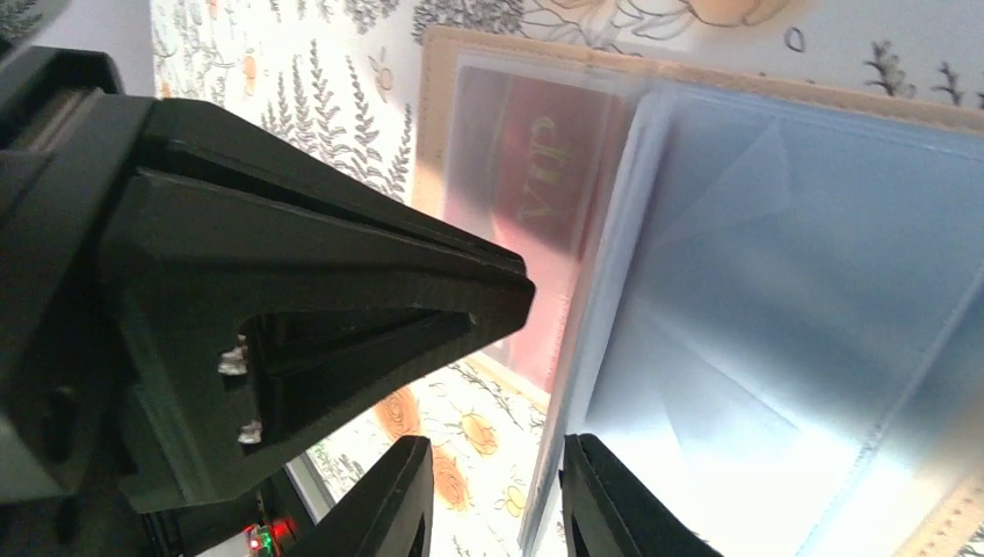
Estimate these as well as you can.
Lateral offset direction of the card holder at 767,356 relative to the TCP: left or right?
right
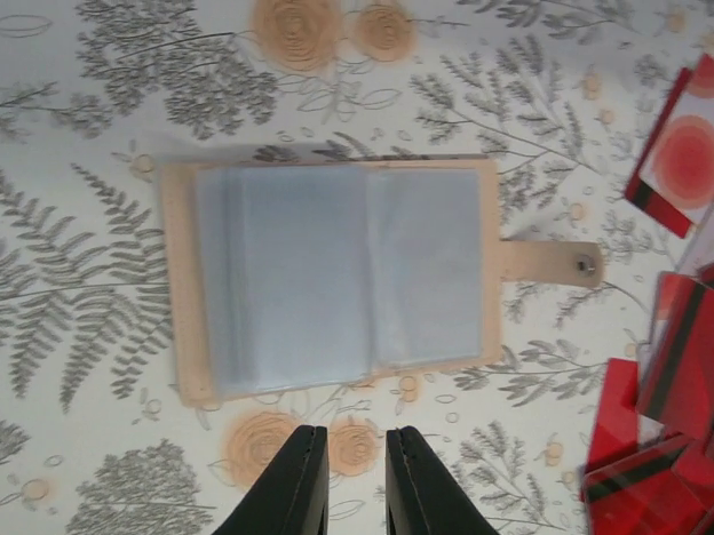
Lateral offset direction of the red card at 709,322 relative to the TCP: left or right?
right
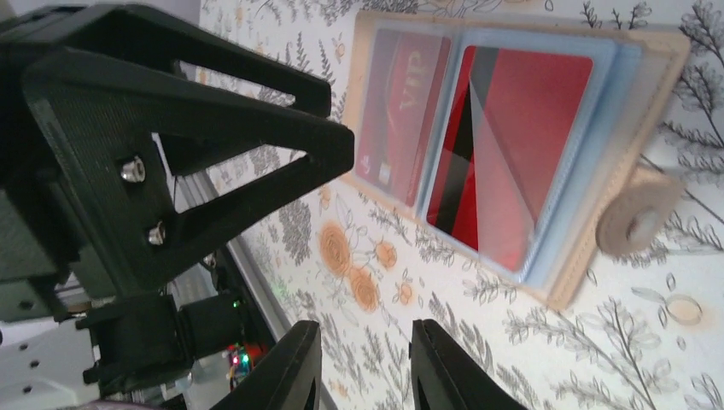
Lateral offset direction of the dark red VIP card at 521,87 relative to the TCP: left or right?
right
